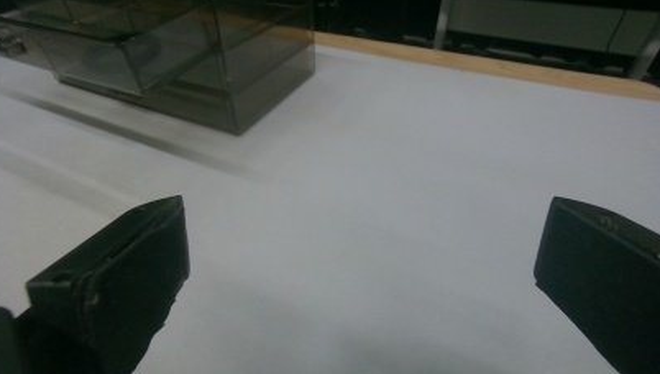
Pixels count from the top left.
Question: How far is the spot at <302, 17> to the spot at <488, 50>? (Unit: inches) Spell it out.
Answer: seventy-six inches

Question: Tell me the distance from the viewpoint to the spot at <426, 246>. (Unit: inches) Spell it out.
Answer: eight inches

Question: Could you figure out which of the spot at <110, 100> and the spot at <245, 251> is farther away?
Answer: the spot at <110, 100>

